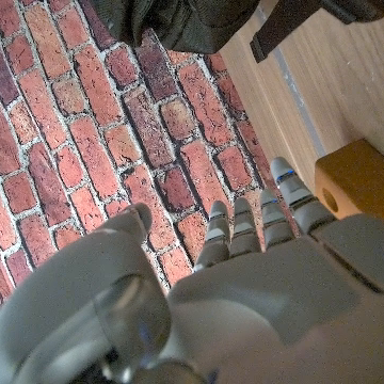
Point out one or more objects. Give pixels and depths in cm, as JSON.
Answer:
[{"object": "backpack", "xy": [180, 16], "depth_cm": 20.1}]

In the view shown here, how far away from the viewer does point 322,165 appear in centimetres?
17.7

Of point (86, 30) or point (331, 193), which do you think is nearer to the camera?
point (331, 193)

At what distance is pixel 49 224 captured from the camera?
575 mm

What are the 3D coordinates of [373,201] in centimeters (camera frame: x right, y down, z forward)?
(11.9, 0.6, 14.8)

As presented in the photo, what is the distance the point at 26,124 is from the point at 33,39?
187 millimetres

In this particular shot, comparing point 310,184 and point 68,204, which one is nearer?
point 310,184

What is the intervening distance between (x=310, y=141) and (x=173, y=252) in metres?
0.355

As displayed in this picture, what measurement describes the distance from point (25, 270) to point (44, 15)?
55.6 cm

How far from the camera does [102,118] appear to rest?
1.827 feet

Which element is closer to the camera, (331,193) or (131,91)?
(331,193)

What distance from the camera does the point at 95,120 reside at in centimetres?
56.0

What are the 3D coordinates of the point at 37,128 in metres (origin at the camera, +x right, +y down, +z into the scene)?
(-0.364, -0.138, 0.592)

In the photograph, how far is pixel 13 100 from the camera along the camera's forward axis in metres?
0.603

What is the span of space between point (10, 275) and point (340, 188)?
2.288 ft

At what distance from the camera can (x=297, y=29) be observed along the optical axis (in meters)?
0.204

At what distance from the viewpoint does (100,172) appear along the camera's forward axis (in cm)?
55.4

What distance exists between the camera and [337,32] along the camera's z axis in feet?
0.527
